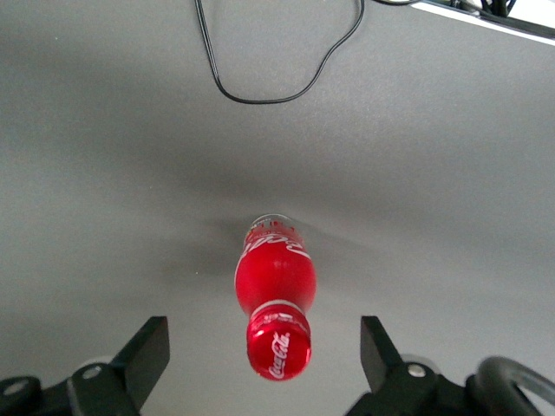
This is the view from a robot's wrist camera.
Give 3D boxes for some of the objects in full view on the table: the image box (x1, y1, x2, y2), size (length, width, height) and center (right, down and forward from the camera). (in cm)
red coca-cola bottle: [235, 214, 317, 380]; [4.6, 3.7, 18.2]; [-0.3, 3.7, 22.1] cm

